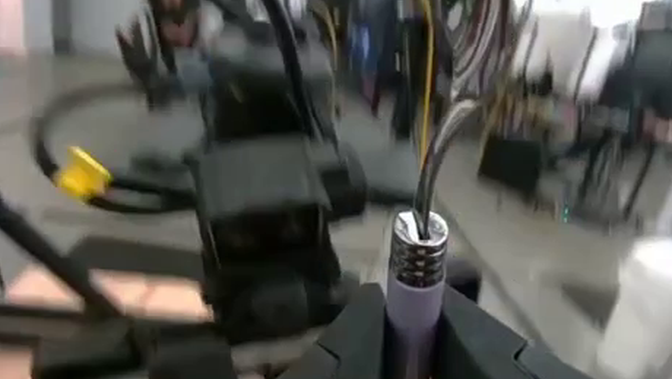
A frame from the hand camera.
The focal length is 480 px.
What's the distance to the lilac handle at <412, 305> from the camera position in feet? Number only.
0.3
What's the straight distance from the ribbed silver collar at <418, 250> over to the surface at <550, 6> in feet? Number only.
17.1
Tell me how far into the scene the surface at <19, 152> sits, measured from the camera. (Unit: feet) Number only.
11.0
is the ribbed silver collar at <418, 250> nearer to camera compared to the surface at <634, 259>
Return a boolean.
True
Which one is less deep in the scene, the surface at <531, 234> or the surface at <550, 6>?
surface at <531, 234>
